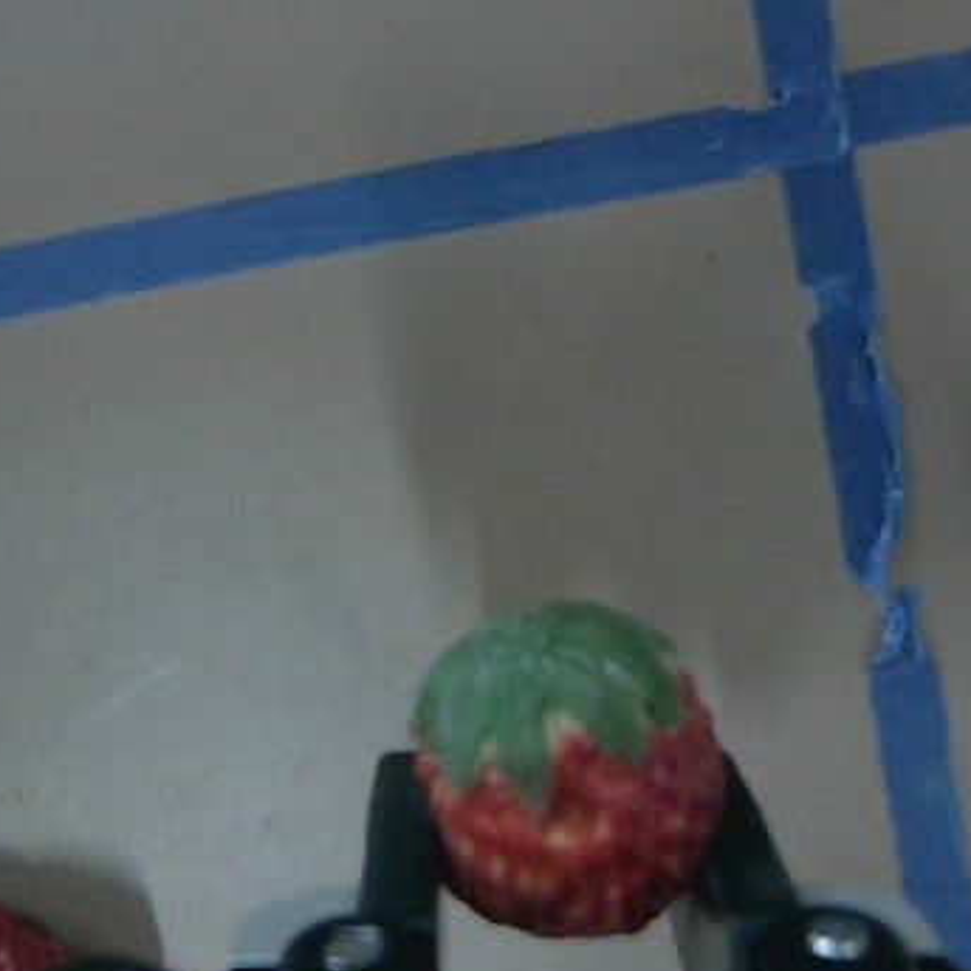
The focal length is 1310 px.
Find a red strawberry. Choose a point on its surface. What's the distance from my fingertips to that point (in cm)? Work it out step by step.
Where the fingertips would meet: pixel (555, 834), depth ~ 16.0 cm
Red strawberry: pixel (568, 760), depth ~ 12.9 cm
Ahead = object depth - fingertip depth = 12.9 - 16.0 = -3.1 cm
Right of the fingertips ~ -0.1 cm
Down from the fingertips ~ -1.8 cm
Total distance = sqrt(ahead**2 + right**2 + down**2) = sqrt((-3.1)**2 + (-0.1)**2 + (-1.8)**2) = 3.6 cm
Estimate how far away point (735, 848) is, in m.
0.13
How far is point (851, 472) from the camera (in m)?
0.18
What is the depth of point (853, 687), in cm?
17.8
